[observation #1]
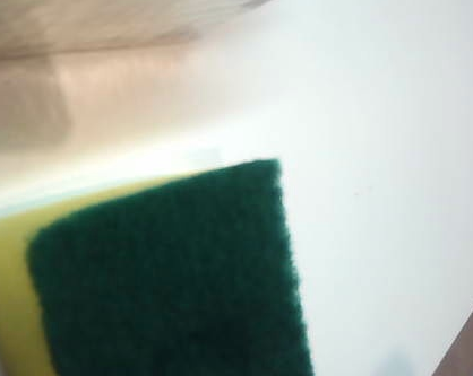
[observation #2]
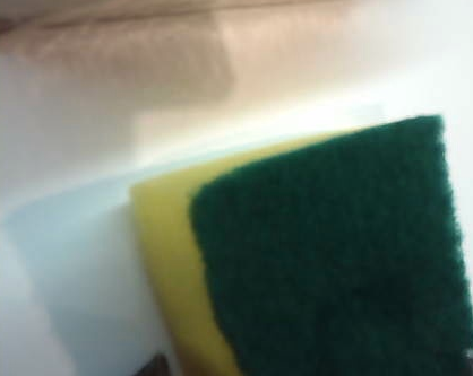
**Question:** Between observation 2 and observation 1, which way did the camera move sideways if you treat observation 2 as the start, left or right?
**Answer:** right

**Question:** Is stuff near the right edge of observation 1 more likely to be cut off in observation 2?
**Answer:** yes

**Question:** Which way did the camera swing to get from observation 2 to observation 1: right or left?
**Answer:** right

